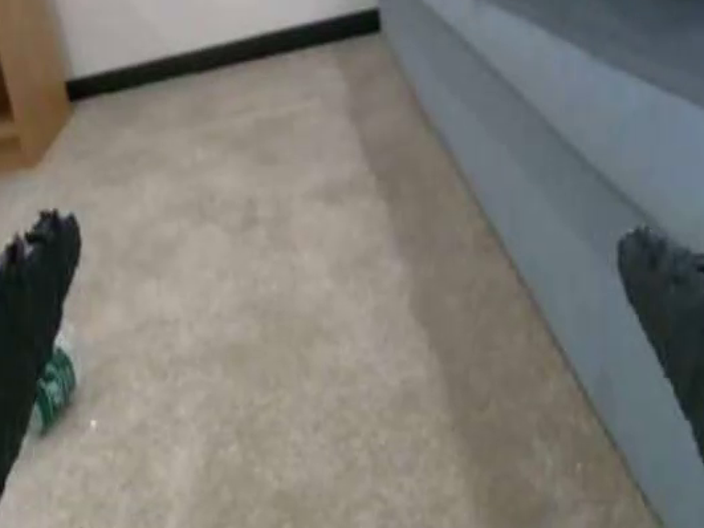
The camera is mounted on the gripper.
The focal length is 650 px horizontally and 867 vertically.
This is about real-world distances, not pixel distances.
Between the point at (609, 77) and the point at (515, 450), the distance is 9.8 inches.
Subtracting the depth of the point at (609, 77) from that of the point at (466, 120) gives 18.0 inches.
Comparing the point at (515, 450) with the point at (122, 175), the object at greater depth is the point at (122, 175).
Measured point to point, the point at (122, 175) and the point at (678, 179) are 40.8 inches apart.
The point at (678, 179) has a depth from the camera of 14.7 inches.
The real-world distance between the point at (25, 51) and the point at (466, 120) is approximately 40.0 inches.
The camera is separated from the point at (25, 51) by 53.5 inches.
